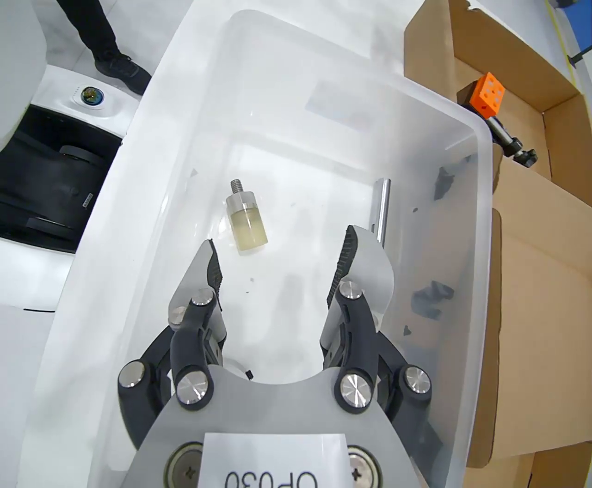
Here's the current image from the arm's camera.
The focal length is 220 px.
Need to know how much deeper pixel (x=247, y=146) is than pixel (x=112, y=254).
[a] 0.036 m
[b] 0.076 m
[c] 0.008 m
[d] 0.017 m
[a] 0.036 m
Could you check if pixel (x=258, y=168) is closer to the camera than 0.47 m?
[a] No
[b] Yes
[b] Yes
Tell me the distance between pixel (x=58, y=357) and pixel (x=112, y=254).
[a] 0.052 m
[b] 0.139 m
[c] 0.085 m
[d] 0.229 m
[c] 0.085 m
